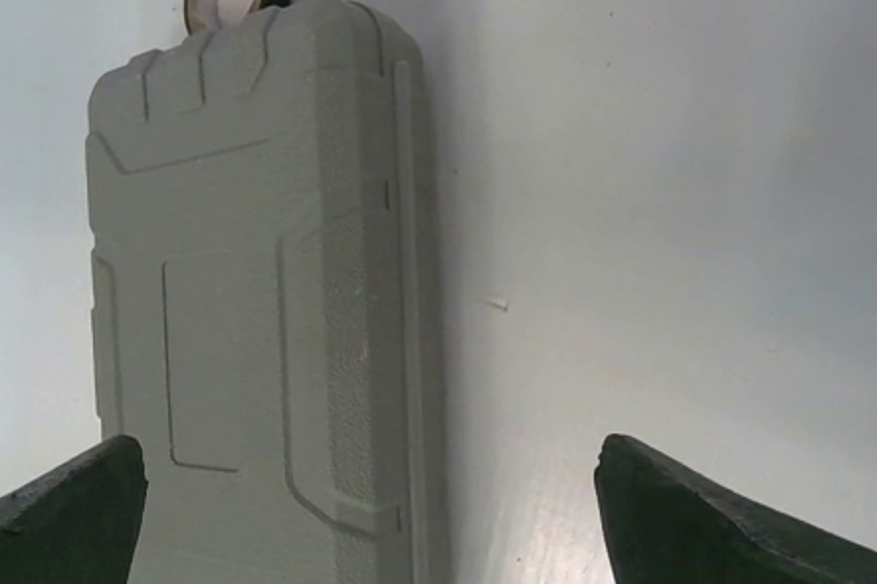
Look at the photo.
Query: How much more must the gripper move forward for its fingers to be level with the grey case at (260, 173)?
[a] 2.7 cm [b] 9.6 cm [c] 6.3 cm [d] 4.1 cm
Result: b
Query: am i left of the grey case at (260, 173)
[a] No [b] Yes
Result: a
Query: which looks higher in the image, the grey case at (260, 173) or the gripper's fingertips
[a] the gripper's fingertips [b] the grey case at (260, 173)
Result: b
